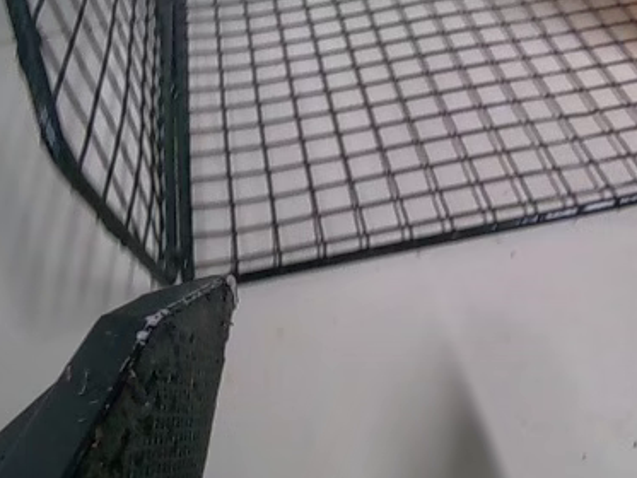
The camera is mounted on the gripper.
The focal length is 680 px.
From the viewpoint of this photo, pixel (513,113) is 9 inches away.
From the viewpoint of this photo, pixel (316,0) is 11 inches away.
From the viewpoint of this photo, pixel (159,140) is 9 inches away.
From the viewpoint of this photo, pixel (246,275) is 7 inches away.
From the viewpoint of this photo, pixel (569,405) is 6 inches away.
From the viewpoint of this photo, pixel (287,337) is 7 inches away.
